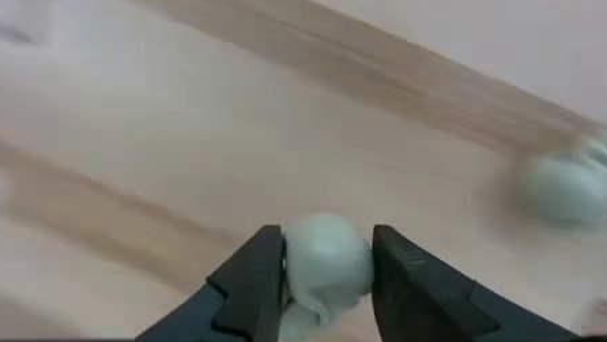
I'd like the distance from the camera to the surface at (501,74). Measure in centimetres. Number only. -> 11.8
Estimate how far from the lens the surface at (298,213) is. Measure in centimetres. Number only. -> 13.5
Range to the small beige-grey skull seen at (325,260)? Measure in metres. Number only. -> 0.098
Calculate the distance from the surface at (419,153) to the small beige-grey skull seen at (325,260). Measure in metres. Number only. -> 0.047
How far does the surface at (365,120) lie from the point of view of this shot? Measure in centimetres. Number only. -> 12.6
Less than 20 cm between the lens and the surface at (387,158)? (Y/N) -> Y
